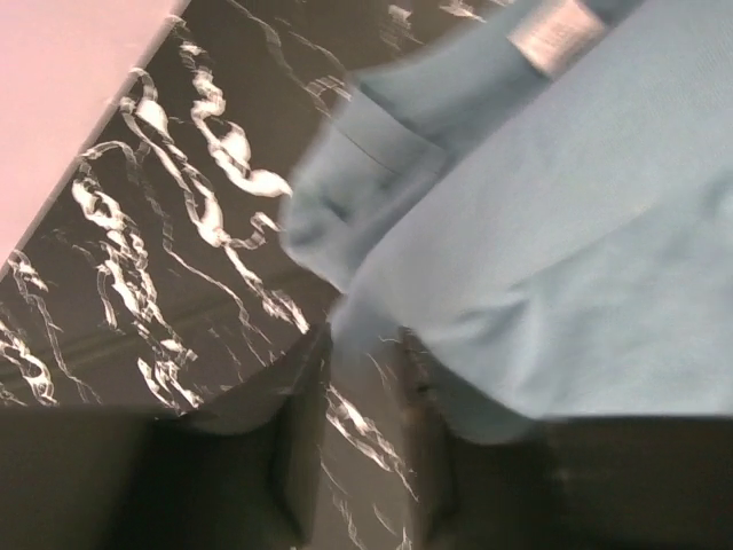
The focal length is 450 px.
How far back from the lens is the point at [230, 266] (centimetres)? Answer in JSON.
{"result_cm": 26.3}
